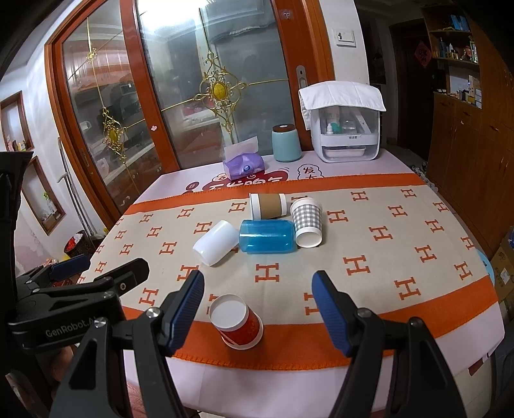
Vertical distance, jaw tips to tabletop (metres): 0.198
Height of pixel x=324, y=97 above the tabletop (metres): 0.248
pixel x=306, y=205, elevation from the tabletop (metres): 0.066
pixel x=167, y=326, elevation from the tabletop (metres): 0.234
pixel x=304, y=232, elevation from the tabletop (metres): 0.049
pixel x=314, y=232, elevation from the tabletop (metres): 0.048
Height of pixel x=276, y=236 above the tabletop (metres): 0.045
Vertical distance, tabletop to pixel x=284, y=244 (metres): 0.029
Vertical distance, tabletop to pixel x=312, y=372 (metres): 0.000
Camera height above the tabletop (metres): 0.306
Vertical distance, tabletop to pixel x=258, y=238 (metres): 0.045
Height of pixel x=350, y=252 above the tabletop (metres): 0.000
